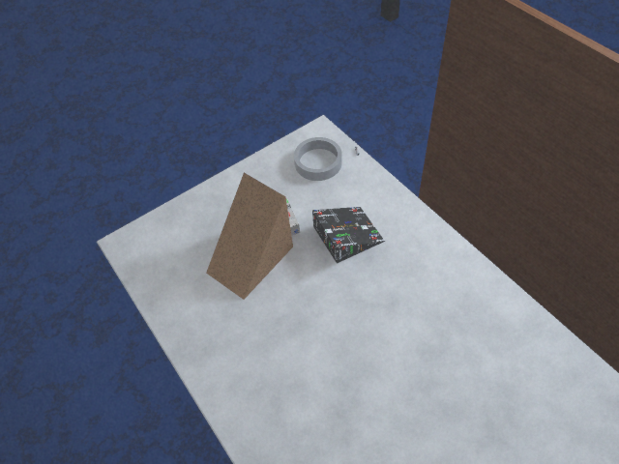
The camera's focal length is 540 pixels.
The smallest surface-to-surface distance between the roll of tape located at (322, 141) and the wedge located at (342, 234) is 0.088 m.
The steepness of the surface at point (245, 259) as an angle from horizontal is 47 deg.
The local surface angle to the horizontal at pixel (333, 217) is 27 deg.
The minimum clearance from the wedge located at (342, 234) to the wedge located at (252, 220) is 0.051 m.
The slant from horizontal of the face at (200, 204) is 0 deg.
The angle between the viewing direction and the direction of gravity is 36 deg.
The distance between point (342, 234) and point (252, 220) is 0.155 m.
